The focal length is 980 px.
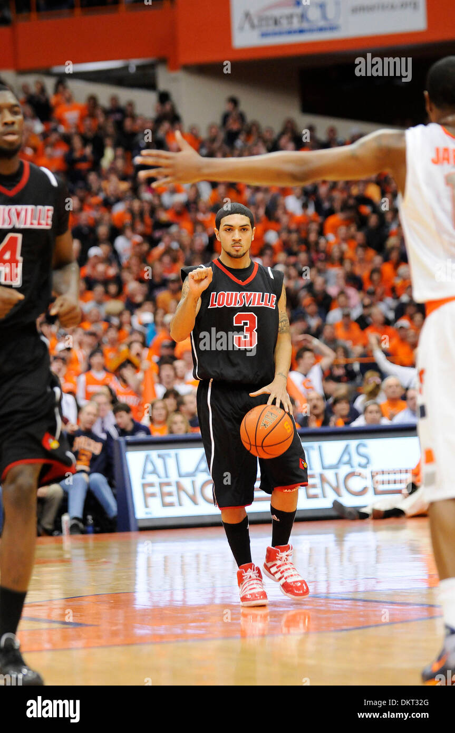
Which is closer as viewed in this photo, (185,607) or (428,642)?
(428,642)

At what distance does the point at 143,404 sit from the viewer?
13.7m

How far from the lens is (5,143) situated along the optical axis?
13.6 feet

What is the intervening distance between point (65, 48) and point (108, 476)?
1527 cm

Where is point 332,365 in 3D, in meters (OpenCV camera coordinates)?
(1.50, -0.02, 14.07)

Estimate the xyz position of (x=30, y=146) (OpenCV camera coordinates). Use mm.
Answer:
(-4376, -4898, 21859)

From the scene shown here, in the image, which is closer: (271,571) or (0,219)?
(0,219)

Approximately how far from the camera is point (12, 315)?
419cm

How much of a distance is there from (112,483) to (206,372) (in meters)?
6.49

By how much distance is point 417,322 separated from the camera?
52.2 ft

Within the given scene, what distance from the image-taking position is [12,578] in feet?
12.9

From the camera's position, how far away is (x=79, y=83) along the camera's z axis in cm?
2478

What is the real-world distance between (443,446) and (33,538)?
1.70 metres

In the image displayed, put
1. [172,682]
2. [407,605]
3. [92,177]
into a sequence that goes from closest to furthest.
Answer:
[172,682] → [407,605] → [92,177]

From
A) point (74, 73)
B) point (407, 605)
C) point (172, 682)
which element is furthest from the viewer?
point (74, 73)

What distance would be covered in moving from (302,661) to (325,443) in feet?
25.7

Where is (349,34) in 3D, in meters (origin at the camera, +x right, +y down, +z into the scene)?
(2.63, -7.17, 21.20)

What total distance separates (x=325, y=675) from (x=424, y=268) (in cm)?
158

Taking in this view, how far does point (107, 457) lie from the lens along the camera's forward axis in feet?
39.4

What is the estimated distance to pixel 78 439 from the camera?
11938 mm

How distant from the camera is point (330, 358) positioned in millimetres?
14141

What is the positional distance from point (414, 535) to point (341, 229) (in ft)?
33.1
